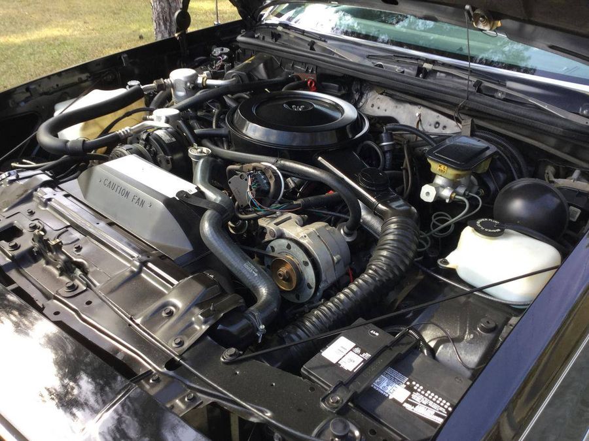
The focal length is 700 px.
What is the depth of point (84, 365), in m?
1.317
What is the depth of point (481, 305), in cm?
149.2
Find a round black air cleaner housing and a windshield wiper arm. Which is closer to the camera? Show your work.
Round black air cleaner housing: pixel (296, 123), depth ≈ 179.6 cm
Windshield wiper arm: pixel (316, 41), depth ≈ 224.4 cm
Comparison: 179.6 < 224.4
Answer: round black air cleaner housing
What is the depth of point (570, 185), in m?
1.675
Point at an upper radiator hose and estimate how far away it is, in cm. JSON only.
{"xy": [235, 262], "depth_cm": 152.3}
